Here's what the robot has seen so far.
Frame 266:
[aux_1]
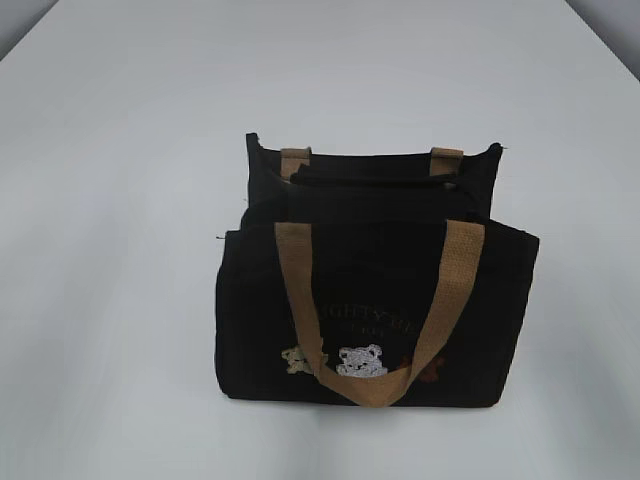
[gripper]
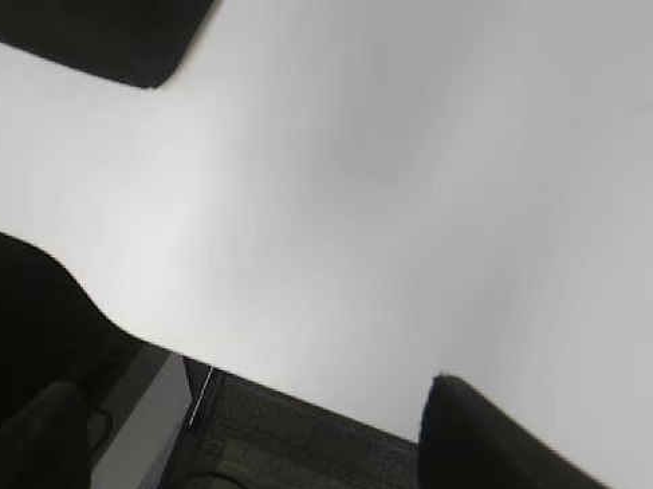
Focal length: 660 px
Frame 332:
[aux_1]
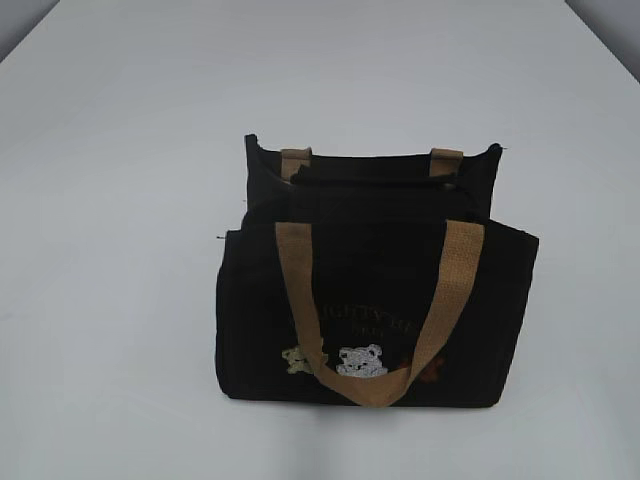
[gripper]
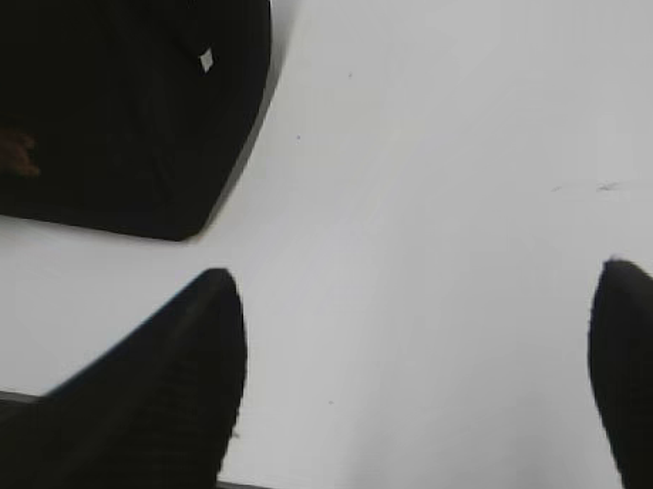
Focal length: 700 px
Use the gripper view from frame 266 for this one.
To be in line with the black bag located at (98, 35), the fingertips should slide 2.3 in left.
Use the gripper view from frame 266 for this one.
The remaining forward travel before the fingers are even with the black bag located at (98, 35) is 7.3 in.
